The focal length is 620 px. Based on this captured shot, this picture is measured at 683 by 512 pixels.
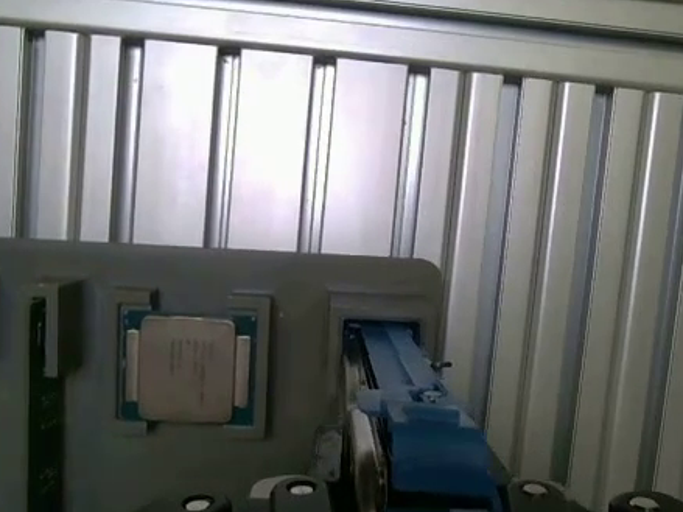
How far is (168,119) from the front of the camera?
251 mm

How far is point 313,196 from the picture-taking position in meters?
0.257

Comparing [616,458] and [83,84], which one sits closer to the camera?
[83,84]

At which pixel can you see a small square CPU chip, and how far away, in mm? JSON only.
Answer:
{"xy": [187, 366], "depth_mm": 238}

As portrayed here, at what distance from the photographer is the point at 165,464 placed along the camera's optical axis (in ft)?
0.834

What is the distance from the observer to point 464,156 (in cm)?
25.8

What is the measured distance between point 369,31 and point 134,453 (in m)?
0.198

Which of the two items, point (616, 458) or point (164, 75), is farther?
point (616, 458)

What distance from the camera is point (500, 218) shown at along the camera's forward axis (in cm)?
26.2

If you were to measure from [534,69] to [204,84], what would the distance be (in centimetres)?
13.6

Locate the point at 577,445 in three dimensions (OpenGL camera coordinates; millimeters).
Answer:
(105, -85, -270)

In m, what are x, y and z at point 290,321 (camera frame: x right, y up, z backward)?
(-0.021, -0.027, -0.250)

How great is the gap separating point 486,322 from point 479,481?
16.0 cm

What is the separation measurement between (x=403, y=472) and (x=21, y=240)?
0.651ft

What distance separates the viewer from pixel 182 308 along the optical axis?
0.245 m

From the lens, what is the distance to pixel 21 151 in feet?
0.822

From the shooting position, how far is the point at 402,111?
0.255 m
